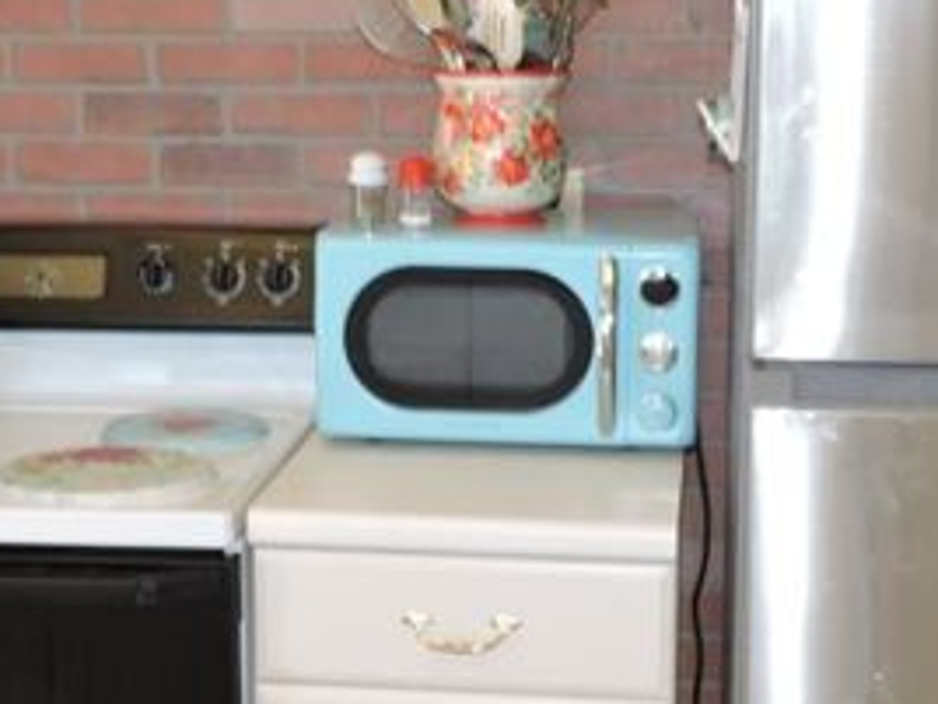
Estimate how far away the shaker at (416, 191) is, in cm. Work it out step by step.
Edges: (414, 153), (419, 229)
True size ≈ 9.2 cm
Size in the image = √((419 − 414)² + (229 − 153)²) = 76 px
Focal length ≈ 2140 px
Depth = focal length × true size ÷ size in the image = 2140 × 9.2 ÷ 76 = 259.1 cm
